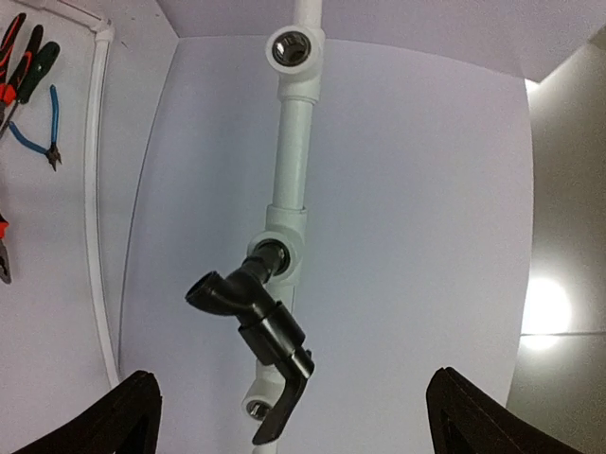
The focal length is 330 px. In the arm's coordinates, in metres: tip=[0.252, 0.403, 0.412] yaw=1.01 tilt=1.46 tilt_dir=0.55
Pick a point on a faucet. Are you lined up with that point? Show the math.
Faucet: at (254, 317)
Going straight down, the gripper lands: left of the image
Error right in the image ≈ 0.046 m
Error up in the image ≈ -0.054 m
Image right, in the arm's axes = (cos(yaw), sin(yaw)) = (cos(1.01), sin(1.01)) = (0.532, 0.847)
Image up, in the arm's axes = (-sin(yaw), cos(yaw)) = (-0.847, 0.532)
Move = error right × image right + error up × image up = 0.046 × (0.532, 0.847) + (-0.054) × (-0.847, 0.532) = (0.070, 0.010) m
Goal = tip + move = (0.252, 0.403) + (0.070, 0.010) = (0.322, 0.413) m
Distance to move = √(0.070² + 0.010²) = 0.071 m
Lined up (within 0.02 m)? 0.071 ≥ 0.02, so no
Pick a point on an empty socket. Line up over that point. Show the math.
Empty socket: at (294, 47)
Going straight down, the gripper lands: left of the image
Error right in the image ≈ 0.215 m
Error up in the image ≈ 0.017 m
Image right, in the arm's axes = (cos(yaw), sin(yaw)) = (cos(1.01), sin(1.01)) = (0.532, 0.847)
Image up, in the arm's axes = (-sin(yaw), cos(yaw)) = (-0.847, 0.532)
Move = error right × image right + error up × image up = 0.215 × (0.532, 0.847) + 0.017 × (-0.847, 0.532) = (0.100, 0.191) m
Goal = tip + move = (0.252, 0.403) + (0.100, 0.191) = (0.352, 0.594) m
Distance to move = √(0.100² + 0.191²) = 0.216 m
Lined up before the move (within 0.02 m)? 0.216 ≥ 0.02, so no
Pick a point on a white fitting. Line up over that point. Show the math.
White fitting: at (284, 248)
Going straight down, the gripper lands: left of the image
Error right in the image ≈ 0.115 m
Error up in the image ≈ -0.092 m
Image right, in the arm's axes = (cos(yaw), sin(yaw)) = (cos(1.01), sin(1.01)) = (0.532, 0.847)
Image up, in the arm's axes = (-sin(yaw), cos(yaw)) = (-0.847, 0.532)
Move = error right × image right + error up × image up = 0.115 × (0.532, 0.847) + (-0.092) × (-0.847, 0.532) = (0.139, 0.048) m
Goal = tip + move = (0.252, 0.403) + (0.139, 0.048) = (0.391, 0.451) m
Distance to move = √(0.139² + 0.048²) = 0.147 m
Lined up before the move (within 0.02 m)? 0.147 ≥ 0.02, so no
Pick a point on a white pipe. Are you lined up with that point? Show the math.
White pipe: at (295, 151)
Going straight down, the gripper lands: left of the image
Error right in the image ≈ 0.177 m
Error up in the image ≈ -0.053 m
Image right, in the arm's axes = (cos(yaw), sin(yaw)) = (cos(1.01), sin(1.01)) = (0.532, 0.847)
Image up, in the arm's axes = (-sin(yaw), cos(yaw)) = (-0.847, 0.532)
Move = error right × image right + error up × image up = 0.177 × (0.532, 0.847) + (-0.053) × (-0.847, 0.532) = (0.139, 0.122) m
Goal = tip + move = (0.252, 0.403) + (0.139, 0.122) = (0.391, 0.525) m
Distance to move = √(0.139² + 0.122²) = 0.185 m
Lined up (within 0.02 m)? 0.185 ≥ 0.02, so no
